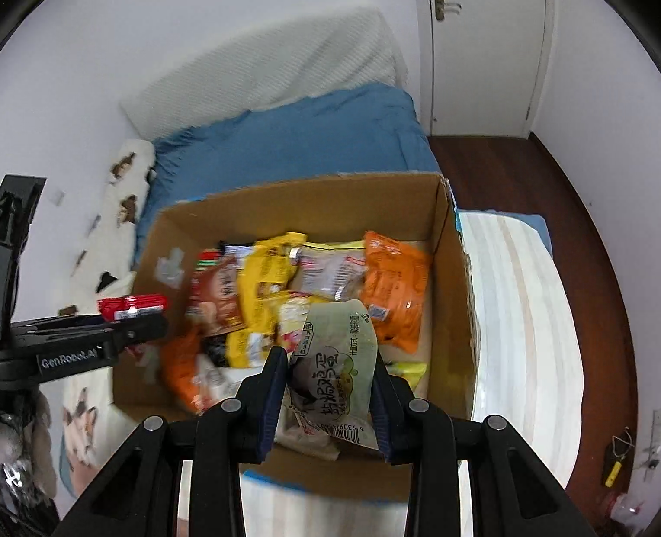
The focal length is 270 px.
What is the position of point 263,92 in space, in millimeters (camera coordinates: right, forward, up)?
(-347, 1175, 948)

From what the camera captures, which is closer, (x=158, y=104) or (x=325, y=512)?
(x=325, y=512)

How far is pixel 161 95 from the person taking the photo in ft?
3.435

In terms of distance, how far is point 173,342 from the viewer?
10.56 inches

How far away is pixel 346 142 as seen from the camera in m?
0.930

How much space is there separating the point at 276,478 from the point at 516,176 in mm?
1825

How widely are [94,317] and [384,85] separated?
144.4 centimetres

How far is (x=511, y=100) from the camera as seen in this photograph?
1209mm

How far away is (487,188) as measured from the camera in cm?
129.3

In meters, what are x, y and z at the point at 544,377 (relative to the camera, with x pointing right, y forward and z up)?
(0.224, 0.193, -0.108)

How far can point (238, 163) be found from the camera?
1027 millimetres

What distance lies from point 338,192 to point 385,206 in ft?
0.158

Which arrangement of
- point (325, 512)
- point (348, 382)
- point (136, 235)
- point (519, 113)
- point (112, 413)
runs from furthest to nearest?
point (519, 113) > point (136, 235) > point (112, 413) > point (325, 512) > point (348, 382)

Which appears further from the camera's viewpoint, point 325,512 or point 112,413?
point 112,413

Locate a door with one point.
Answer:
(482, 61)

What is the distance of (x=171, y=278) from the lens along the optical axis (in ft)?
1.029

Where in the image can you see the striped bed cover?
(525, 303)

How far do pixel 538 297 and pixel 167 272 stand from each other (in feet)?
1.514

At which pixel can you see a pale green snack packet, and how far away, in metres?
(337,368), 0.101 metres

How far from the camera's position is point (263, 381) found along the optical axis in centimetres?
8.7
